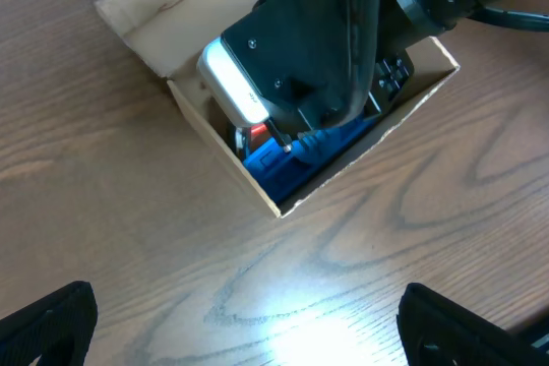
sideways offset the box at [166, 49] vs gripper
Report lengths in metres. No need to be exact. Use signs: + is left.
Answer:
+0.06
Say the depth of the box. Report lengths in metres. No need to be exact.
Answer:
0.25
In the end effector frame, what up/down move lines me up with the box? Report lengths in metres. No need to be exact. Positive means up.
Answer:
+0.05
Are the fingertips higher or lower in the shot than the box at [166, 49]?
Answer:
lower
